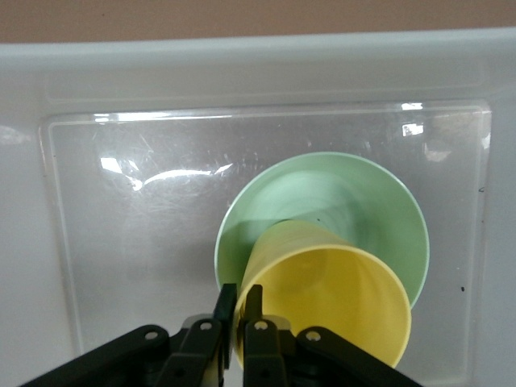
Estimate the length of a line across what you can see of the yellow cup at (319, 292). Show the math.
Physical size ≈ 7.5 cm
Endpoints: (241, 291), (406, 294)
Size in the image = √((406 − 241)² + (294 − 291)²) = 165 px
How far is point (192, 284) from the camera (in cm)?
22.0
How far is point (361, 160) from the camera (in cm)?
17.8
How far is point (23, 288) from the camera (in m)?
0.206
